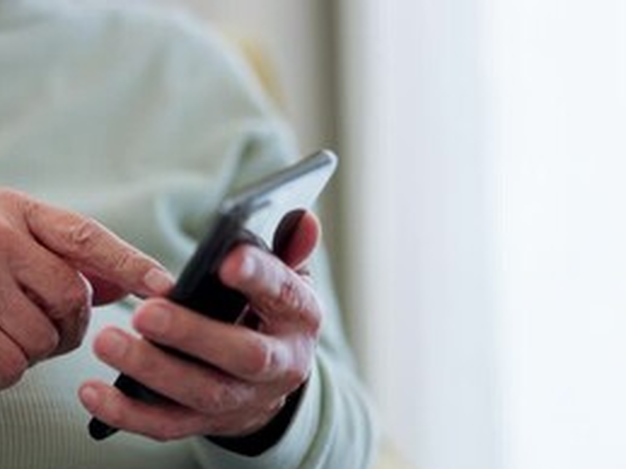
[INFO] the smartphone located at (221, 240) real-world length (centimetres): 15
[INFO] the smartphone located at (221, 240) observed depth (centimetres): 98
